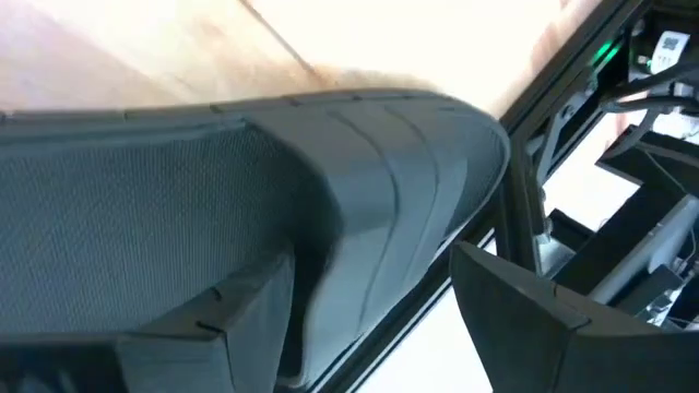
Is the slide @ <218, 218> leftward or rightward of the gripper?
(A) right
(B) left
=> B
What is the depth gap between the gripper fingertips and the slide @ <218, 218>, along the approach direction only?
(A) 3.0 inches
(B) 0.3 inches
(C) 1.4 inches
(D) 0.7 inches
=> D
